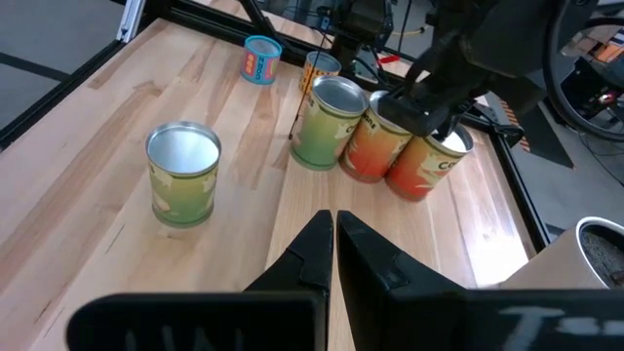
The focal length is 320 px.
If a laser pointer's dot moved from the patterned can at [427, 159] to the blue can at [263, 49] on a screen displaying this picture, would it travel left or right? left
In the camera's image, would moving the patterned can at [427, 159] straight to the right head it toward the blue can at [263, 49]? no
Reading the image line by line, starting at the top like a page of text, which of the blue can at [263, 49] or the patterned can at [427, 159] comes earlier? the blue can
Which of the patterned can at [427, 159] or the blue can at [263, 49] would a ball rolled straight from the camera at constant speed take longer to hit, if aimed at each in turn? the blue can
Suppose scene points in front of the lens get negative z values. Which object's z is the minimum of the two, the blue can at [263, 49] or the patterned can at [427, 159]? the blue can
